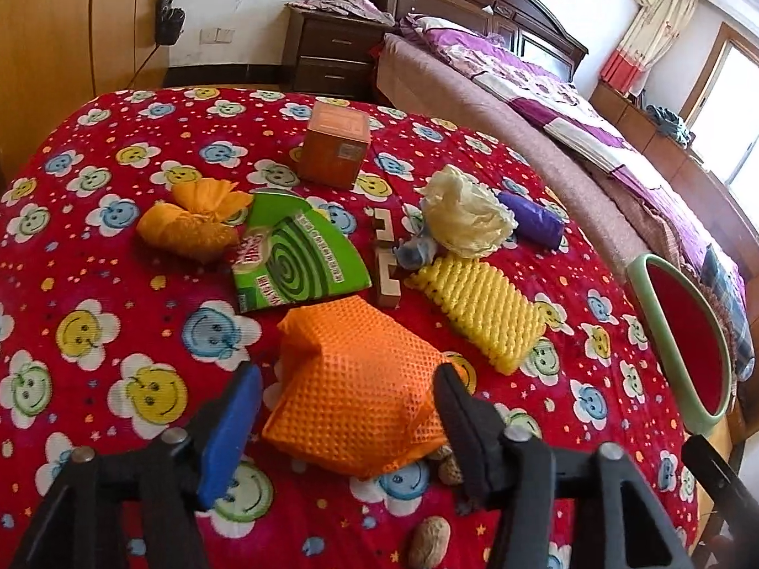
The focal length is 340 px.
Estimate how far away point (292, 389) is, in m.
0.111
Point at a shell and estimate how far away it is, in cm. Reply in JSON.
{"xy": [429, 549], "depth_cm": 10.3}
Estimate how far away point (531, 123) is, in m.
0.958
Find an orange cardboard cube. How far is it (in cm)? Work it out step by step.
Pixel: (335, 148)
Edge pixels: (304, 136), (365, 158)
Size in pixels = √((365 - 304)² + (158 - 136)²) = 65 px
Real size ≈ 4.4 cm
Distance from the camera = focal length · real size / size in pixels = 340 · 4.4 / 65 = 23.0 cm
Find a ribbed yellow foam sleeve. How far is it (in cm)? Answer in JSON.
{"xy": [476, 302], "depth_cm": 18.4}
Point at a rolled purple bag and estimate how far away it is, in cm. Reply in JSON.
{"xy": [531, 219], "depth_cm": 25.9}
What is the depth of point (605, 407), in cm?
17.4
